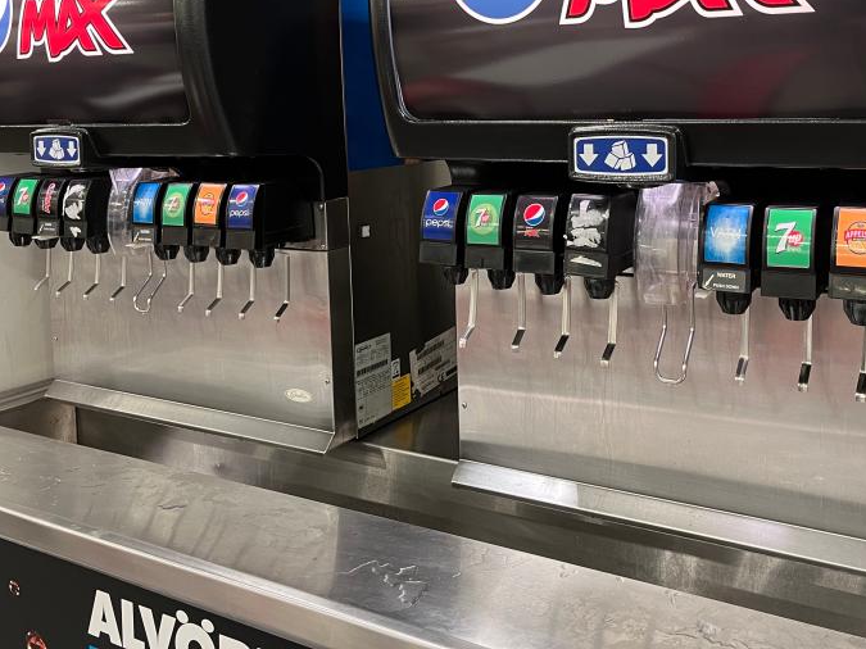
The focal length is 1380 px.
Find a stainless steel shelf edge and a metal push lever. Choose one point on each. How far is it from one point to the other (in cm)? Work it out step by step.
Stainless steel shelf edge: at (740, 532), depth ~ 169.8 cm
Metal push lever: at (685, 350), depth ~ 170.7 cm
Gap in the image plane ~ 23.2 cm
Depth gap = 170.7 - 169.8 = 0.9 cm
Distance = sqrt(gap in the image plane**2 + depth gap**2) = sqrt(23.2**2 + 0.9**2) = 23.2 cm
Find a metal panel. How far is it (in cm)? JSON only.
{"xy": [742, 430], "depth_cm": 170.9}
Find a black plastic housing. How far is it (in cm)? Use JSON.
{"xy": [214, 3], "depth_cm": 183.5}
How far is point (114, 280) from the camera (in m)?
2.31
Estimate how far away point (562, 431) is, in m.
1.83
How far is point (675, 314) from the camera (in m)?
1.73
